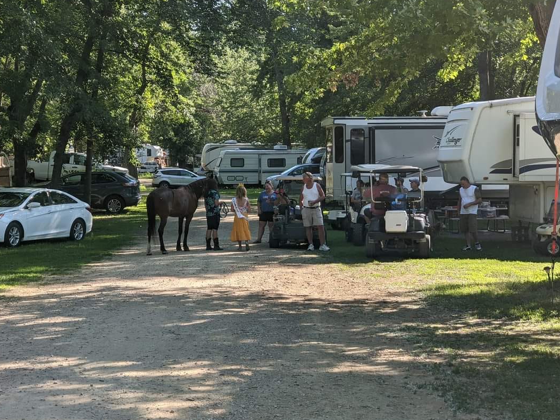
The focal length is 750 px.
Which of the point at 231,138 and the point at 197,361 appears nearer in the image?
the point at 197,361

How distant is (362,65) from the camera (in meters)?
16.6

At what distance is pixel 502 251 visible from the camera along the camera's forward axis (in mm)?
16438

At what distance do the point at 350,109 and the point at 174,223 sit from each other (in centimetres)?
1234

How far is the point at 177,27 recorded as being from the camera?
23.4 meters

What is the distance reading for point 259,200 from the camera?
18.3 m

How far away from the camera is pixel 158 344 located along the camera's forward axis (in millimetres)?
7519

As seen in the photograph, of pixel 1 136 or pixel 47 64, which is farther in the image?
pixel 1 136

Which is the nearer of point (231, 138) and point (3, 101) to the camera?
point (3, 101)

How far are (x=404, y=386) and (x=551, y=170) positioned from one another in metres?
11.6

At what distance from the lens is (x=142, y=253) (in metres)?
16.7

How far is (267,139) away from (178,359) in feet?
177

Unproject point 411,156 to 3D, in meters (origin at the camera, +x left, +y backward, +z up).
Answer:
(-4.29, -24.49, 1.76)

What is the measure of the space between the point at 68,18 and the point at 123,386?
15.4 m

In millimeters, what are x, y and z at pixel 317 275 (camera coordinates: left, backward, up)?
(-647, -12908, -1126)

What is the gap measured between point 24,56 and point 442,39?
940 cm

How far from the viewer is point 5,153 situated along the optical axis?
83.4ft

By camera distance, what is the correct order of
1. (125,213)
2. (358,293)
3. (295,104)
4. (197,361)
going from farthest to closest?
1. (295,104)
2. (125,213)
3. (358,293)
4. (197,361)

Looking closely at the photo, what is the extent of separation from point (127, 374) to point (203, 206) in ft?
98.1

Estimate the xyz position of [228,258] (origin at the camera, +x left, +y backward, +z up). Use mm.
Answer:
(1051, -15495, -991)

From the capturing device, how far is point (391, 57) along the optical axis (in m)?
15.2

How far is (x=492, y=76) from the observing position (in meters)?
26.5

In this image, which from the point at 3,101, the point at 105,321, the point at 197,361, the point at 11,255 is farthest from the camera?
the point at 3,101
